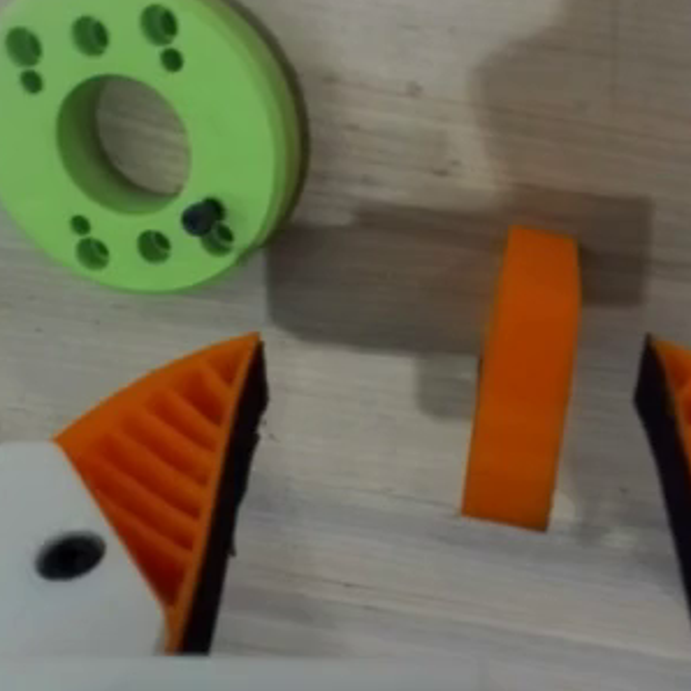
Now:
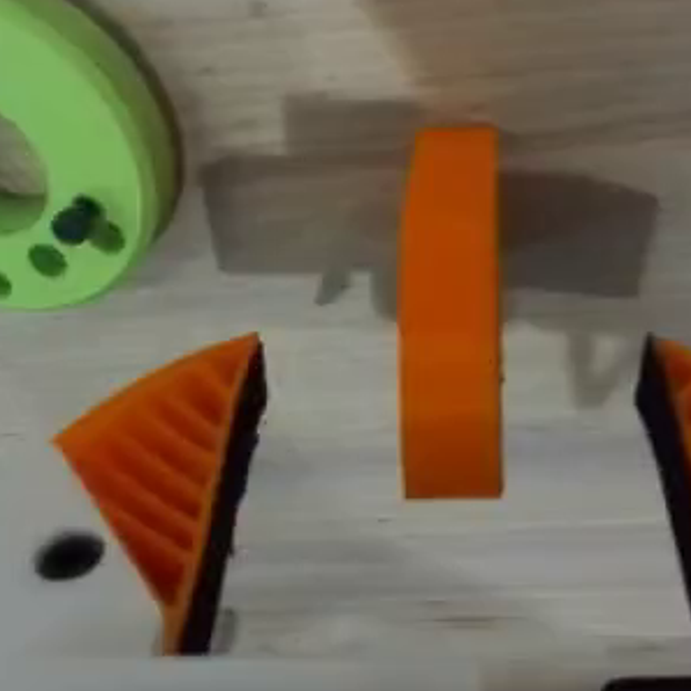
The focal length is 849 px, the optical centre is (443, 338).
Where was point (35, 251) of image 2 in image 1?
[146, 236]
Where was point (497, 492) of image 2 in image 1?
[542, 528]
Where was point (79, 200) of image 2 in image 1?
[209, 200]
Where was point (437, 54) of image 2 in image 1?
[547, 167]
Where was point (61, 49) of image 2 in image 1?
[251, 72]
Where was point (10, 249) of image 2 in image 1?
[124, 227]
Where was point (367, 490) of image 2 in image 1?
[345, 550]
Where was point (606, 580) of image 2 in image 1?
out of view
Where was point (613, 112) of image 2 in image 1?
[675, 253]
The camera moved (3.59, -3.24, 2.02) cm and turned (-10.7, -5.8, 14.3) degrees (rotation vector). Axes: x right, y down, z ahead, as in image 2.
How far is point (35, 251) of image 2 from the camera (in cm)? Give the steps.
Same point in image 1: (146, 236)
Lens distortion: small
Without the rotation = (146, 236) rotated by (10.7, 5.8, -14.3) degrees = (196, 145)
Shift in x = 196 - 35 = 161 px
Pixels from centre = 196 - 443 = -247 px
Depth = (focal length * move right - pixels from centre * move ahead) / shift = (849 * 3.59 - (-247) * 2.02) / 161 = (3047.91 - (-498.94)) / 161 = 3546.85 / 161 = 22.0 cm
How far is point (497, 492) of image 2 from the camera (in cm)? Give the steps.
Same point in image 1: (542, 528)
Lens distortion: small
Without the rotation = (542, 528) rotated by (10.7, 5.8, -14.3) degrees = (651, 329)
Shift in y = 329 - 492 = -163 px
Pixels from centre = 329 - 338 = -9 px
Depth = (focal length * move down - pixels from centre * move ahead) / shift = (849 * (-3.24) - (-9) * 2.02) / (-163) = (-2750.76 - (-18.18)) / (-163) = -2732.58 / (-163) = 16.8 cm
